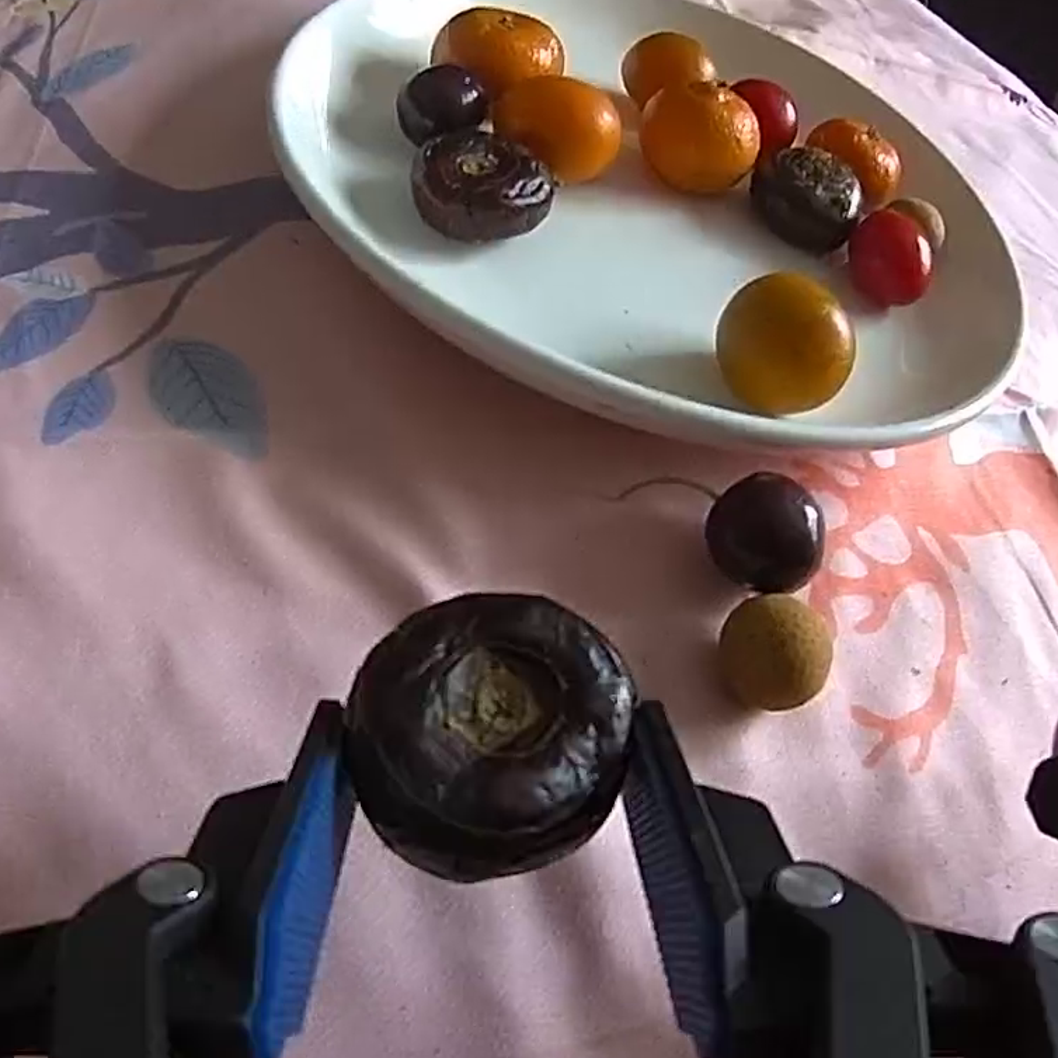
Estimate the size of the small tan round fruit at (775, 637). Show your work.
Real span ≈ 2.4 cm
Edge pixels: (775, 595), (775, 712)
Apparent span = 712 - 595 = 117 px
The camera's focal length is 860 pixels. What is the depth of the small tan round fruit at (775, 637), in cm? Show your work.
Depth = focal length · real span / apparent span = 860 · 2.4 / 117 = 17.6 cm
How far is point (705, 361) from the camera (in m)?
0.229
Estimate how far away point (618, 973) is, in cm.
14.2
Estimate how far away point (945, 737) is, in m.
0.183
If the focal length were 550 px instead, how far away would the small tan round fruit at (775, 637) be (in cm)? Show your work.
Depth = focal length · real span / apparent span = 550 · 2.4 / 117 = 11.3 cm
